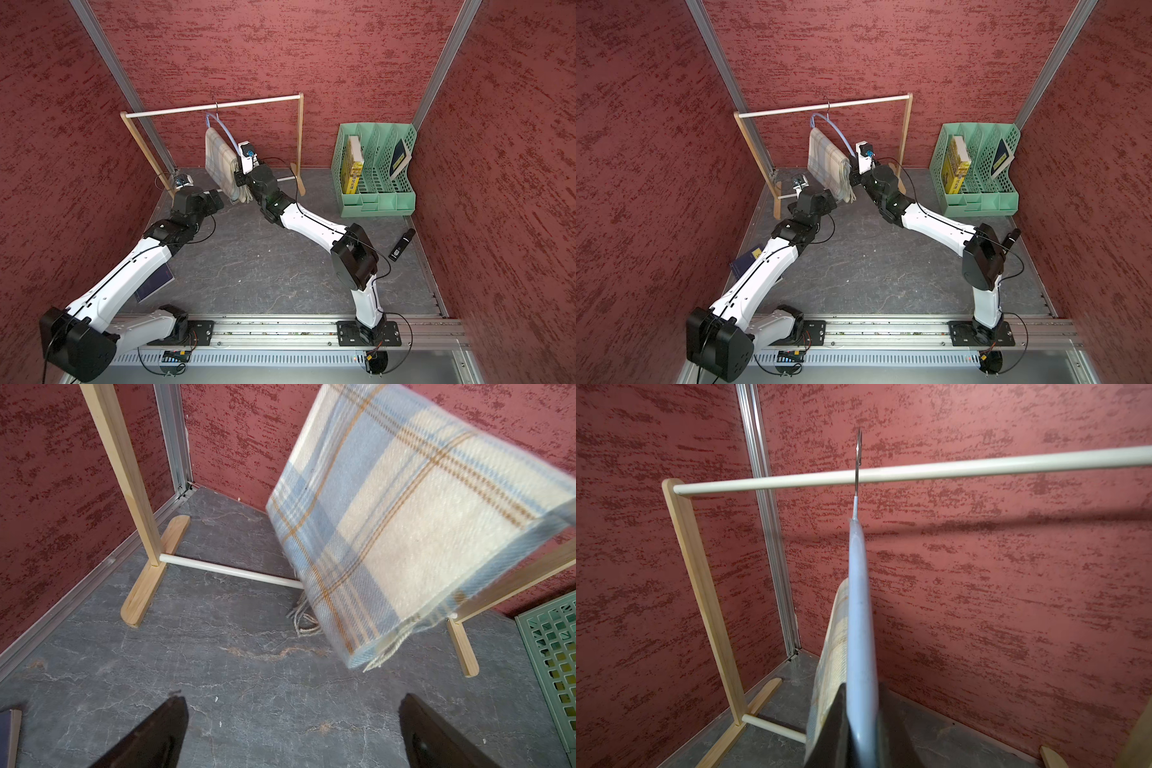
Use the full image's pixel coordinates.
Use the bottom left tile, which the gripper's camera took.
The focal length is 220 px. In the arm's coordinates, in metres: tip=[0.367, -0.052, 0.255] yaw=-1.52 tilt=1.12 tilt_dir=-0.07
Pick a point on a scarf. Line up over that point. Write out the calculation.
Scarf: pixel (406, 528)
Spot straight below the gripper: (245, 738)
Error right in the picture ~ 0.088 m
Error up in the picture ~ 0.117 m
Picture right, in the arm's axes = (cos(yaw), sin(yaw)) = (cos(-1.52), sin(-1.52)) = (0.051, -0.999)
Picture up, in the arm's axes = (-sin(yaw), cos(yaw)) = (0.999, 0.051)
Move = error right * picture right + error up * picture up = 0.088 * (0.051, -0.999) + 0.117 * (0.999, 0.051) = (0.121, -0.082) m
New position = tip + move = (0.367, -0.052) + (0.121, -0.082) = (0.488, -0.134) m
Distance to move = sqrt(0.121**2 + (-0.082)**2) = 0.146 m
Lined up before moving (within 0.02 m)? 0.146 >= 0.02, so no
